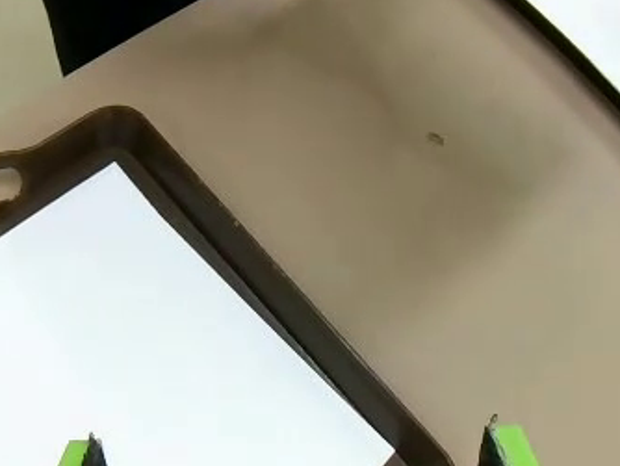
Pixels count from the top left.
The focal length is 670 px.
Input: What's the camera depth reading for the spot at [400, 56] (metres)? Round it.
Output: 0.62
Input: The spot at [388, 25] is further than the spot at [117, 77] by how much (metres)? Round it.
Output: 0.10
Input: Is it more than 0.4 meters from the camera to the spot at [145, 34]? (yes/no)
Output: Yes
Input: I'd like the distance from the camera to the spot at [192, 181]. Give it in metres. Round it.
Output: 0.48
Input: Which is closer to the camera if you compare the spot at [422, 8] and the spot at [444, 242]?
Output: spot at [444, 242]
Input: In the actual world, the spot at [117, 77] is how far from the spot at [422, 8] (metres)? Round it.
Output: 0.32
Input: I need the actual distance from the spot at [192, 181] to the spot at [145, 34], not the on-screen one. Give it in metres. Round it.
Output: 0.17
